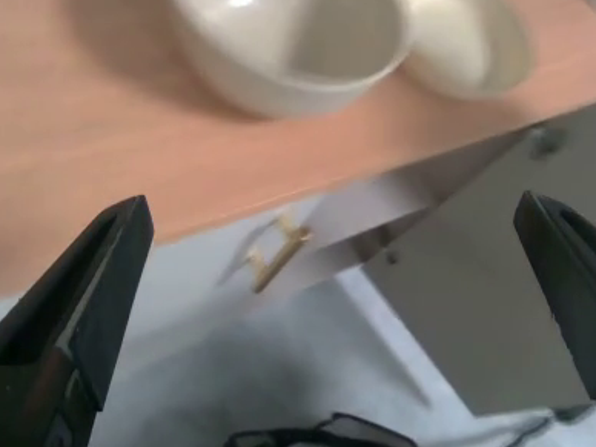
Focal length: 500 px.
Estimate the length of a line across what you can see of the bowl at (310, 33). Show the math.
Actual size ≈ 13.8 cm
Opposite edges: (178, 33), (407, 33)
Apparent size = 407 - 178 = 229 px
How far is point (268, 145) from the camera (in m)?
0.305
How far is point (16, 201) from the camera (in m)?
0.237
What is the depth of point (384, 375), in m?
1.125
